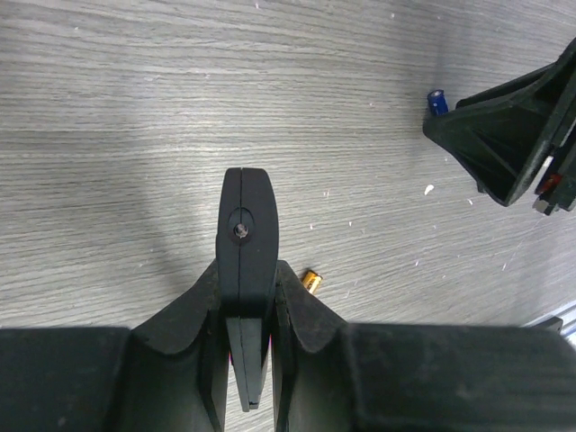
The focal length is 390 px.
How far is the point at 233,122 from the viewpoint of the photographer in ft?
0.643

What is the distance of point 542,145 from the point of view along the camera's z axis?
0.677ft

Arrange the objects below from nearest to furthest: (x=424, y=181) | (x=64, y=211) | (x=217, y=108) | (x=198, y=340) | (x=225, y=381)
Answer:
1. (x=198, y=340)
2. (x=225, y=381)
3. (x=64, y=211)
4. (x=217, y=108)
5. (x=424, y=181)

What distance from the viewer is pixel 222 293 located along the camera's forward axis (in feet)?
0.278

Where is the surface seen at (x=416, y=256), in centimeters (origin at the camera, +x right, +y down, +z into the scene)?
(10.4, 3.3, 32.7)

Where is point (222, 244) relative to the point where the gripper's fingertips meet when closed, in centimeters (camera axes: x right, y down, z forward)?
(0.1, -1.2, -6.4)

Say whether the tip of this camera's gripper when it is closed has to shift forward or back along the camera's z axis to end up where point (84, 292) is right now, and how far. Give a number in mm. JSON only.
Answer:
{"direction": "forward", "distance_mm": 25}

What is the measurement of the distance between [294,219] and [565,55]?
15.0 cm

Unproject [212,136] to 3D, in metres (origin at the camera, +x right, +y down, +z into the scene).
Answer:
(-0.038, -0.040, 0.191)

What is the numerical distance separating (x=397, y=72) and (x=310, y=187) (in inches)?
3.75

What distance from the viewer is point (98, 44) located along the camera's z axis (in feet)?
0.494

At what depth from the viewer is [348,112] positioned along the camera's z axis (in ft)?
0.787

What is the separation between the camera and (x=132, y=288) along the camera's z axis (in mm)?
188

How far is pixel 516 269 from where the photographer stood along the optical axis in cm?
45.1

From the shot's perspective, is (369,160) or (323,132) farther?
(369,160)

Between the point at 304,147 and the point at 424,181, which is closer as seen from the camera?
the point at 304,147

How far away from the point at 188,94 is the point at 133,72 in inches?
1.04

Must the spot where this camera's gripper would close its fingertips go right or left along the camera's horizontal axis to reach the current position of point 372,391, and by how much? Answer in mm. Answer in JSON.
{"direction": "right", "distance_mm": 22}

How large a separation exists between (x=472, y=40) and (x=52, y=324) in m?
0.324

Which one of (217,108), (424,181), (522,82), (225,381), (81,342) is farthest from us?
(424,181)

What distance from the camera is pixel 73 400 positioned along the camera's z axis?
2.9 cm

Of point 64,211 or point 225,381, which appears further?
point 64,211

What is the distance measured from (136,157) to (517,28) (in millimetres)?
317

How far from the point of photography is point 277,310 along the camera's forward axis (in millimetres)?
91

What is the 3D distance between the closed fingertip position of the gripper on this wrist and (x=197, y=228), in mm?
62

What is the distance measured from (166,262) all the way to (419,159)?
19.8 cm

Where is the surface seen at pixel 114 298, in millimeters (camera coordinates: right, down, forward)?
(-85, 40, 184)
